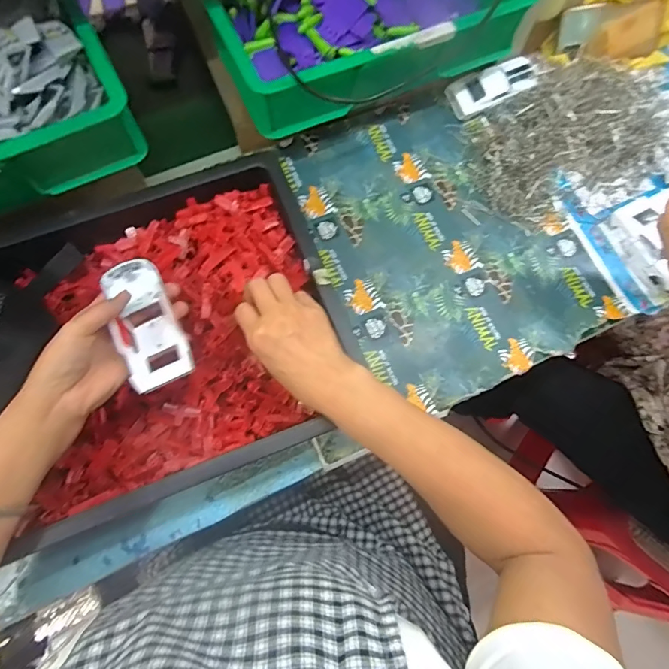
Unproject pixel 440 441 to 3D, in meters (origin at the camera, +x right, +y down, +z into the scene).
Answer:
(0.090, 0.091, 0.366)

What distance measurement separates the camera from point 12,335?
1.413ft

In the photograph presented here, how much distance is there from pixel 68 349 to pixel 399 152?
18.87 inches

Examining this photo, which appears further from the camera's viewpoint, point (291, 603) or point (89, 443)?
point (89, 443)

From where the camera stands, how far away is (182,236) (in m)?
0.493

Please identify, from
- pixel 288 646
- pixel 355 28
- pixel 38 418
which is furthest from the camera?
pixel 355 28

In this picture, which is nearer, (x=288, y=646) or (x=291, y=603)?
(x=288, y=646)

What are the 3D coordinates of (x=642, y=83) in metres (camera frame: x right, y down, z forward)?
(0.450, -0.368, 0.629)

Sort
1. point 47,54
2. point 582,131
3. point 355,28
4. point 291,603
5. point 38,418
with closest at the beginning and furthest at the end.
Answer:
point 291,603 < point 38,418 < point 47,54 < point 355,28 < point 582,131

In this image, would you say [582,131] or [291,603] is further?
[582,131]

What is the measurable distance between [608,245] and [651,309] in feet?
0.326

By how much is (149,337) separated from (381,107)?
450 mm

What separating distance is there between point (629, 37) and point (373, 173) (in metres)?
0.443

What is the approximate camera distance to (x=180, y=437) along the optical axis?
46.7cm

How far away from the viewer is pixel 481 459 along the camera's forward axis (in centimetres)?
36.6

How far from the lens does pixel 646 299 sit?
1.797 feet

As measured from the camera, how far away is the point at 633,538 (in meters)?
0.683

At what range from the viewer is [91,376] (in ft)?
1.253

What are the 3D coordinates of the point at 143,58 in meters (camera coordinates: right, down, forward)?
(-0.289, -0.417, 0.648)

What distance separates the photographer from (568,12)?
60.7 cm

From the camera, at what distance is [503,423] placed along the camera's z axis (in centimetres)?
123.3

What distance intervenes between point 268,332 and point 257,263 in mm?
114

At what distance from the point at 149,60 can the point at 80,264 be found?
37.0 centimetres
